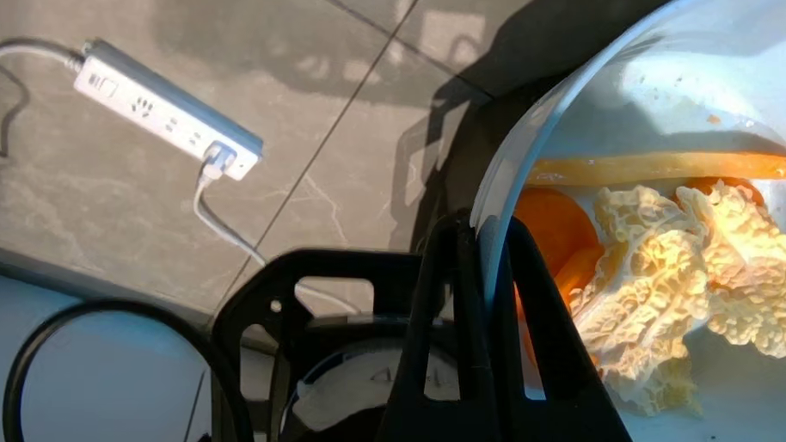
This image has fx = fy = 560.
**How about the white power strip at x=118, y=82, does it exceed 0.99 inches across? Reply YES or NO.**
YES

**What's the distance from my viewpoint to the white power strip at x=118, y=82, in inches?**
about 23.9 inches

